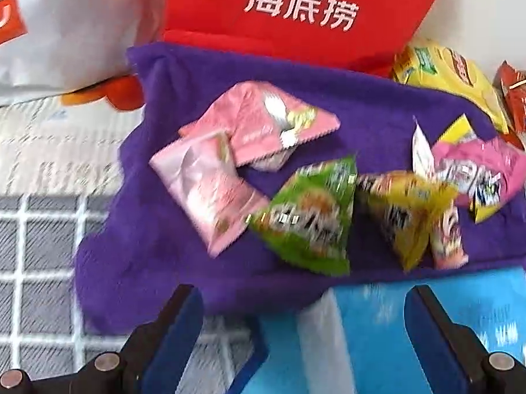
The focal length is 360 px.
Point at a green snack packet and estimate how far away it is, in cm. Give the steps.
Pixel: (304, 223)
Opposite edges: (296, 265), (305, 166)
Size in the image = sqrt((305 - 296)^2 + (265 - 166)^2) = 99 px
Physical size: about 6.0 cm
Depth = focal length * physical size / size in the image = 360 * 6.0 / 99 = 21.8 cm
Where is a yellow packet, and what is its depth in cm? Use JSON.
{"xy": [407, 205], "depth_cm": 23.2}
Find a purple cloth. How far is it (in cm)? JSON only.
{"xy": [147, 250], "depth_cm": 16.8}
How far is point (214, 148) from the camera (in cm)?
21.5
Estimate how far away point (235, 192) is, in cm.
21.8
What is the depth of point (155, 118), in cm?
22.5
